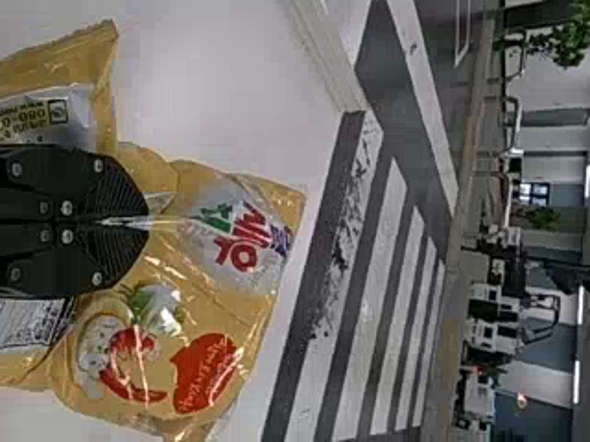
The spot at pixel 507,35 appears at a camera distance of 7.99 metres.
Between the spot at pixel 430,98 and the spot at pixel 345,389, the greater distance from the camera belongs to the spot at pixel 430,98.
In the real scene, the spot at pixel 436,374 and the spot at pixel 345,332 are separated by 4.05 metres, point to point.
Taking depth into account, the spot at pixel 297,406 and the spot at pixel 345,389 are 0.77 metres apart.
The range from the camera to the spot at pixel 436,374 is 6.13 metres.
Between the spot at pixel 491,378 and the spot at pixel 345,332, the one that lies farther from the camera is the spot at pixel 491,378.
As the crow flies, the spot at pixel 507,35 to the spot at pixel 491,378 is 6.83 metres.
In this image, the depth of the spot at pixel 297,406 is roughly 2.29 metres.
